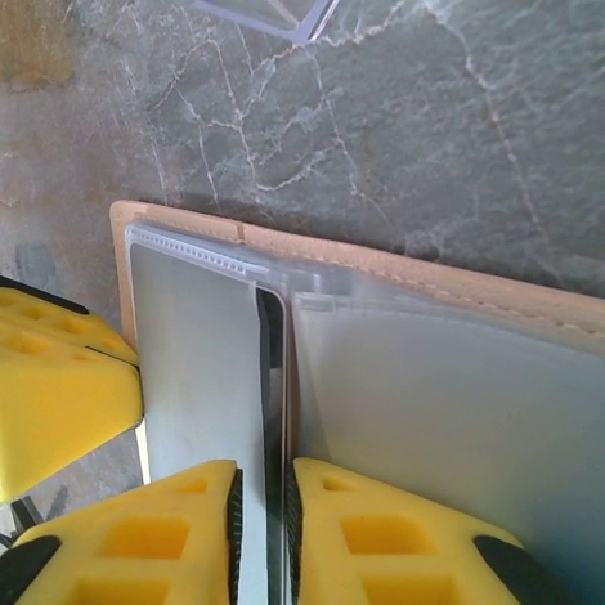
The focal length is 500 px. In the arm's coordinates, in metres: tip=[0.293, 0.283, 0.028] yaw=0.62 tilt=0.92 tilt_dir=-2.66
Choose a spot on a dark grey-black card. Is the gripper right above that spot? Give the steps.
Dark grey-black card: at (272, 375)
Where the gripper would land: (280, 473)
Error right in the image ≈ -0.005 m
Error up in the image ≈ 0.019 m
Image right, in the arm's axes = (cos(yaw), sin(yaw)) = (cos(0.62), sin(0.62)) = (0.814, 0.581)
Image up, in the arm's axes = (-sin(yaw), cos(yaw)) = (-0.581, 0.814)
Move = error right · image right + error up · image up = -0.005 · (0.814, 0.581) + 0.019 · (-0.581, 0.814) = (-0.015, 0.013) m
Goal = tip + move = (0.293, 0.283) + (-0.015, 0.013) = (0.278, 0.296) m
Distance to move = √((-0.015)² + 0.013²) = 0.01985 m
Lined up (within 0.02 m)? 0.01985 < 0.02, so yes
